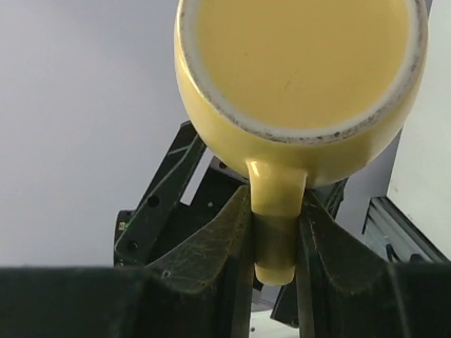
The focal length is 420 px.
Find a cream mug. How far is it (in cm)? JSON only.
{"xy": [301, 23], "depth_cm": 9.7}
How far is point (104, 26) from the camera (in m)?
0.67
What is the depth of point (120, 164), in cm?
75.4
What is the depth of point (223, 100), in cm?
9.4
